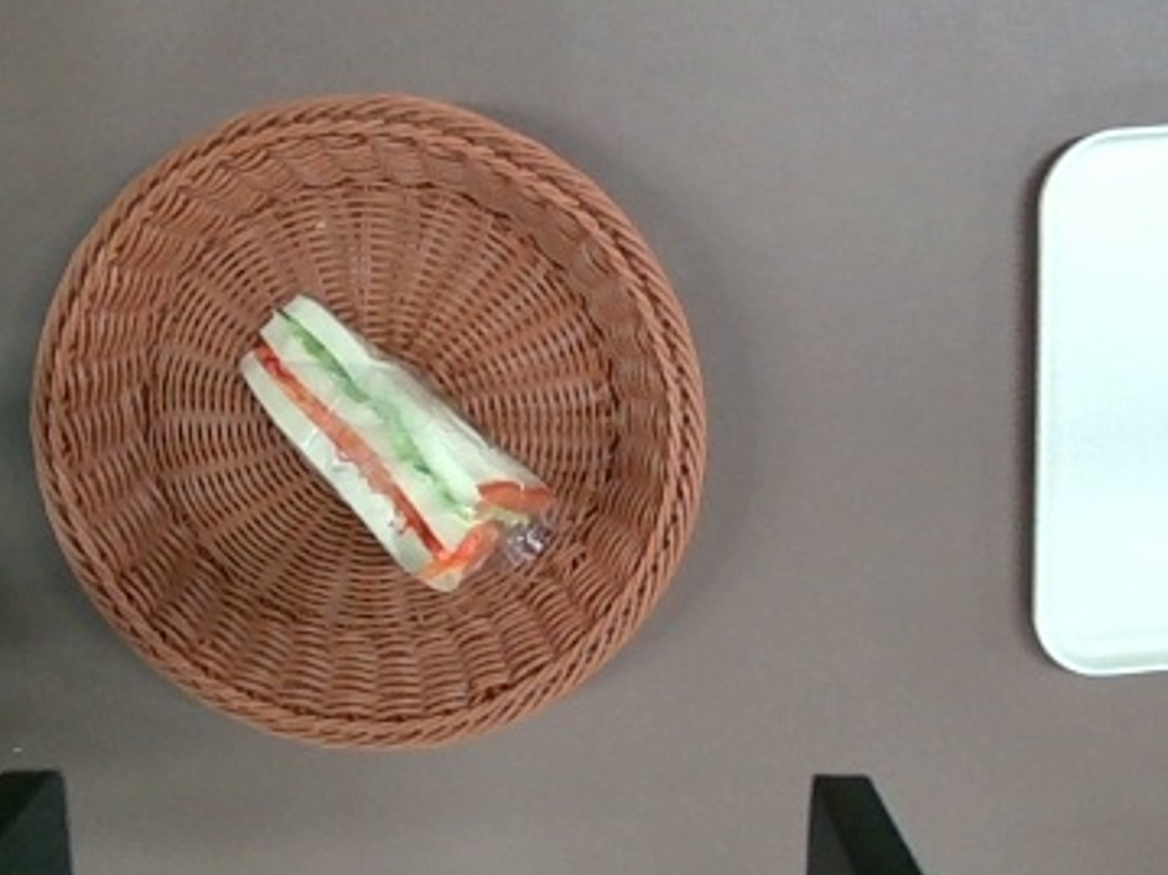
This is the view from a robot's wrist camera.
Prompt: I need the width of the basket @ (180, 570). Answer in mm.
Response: 292 mm.

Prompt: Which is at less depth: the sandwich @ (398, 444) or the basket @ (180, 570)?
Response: The sandwich.

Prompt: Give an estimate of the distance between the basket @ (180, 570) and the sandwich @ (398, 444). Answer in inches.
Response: 6.1 in.

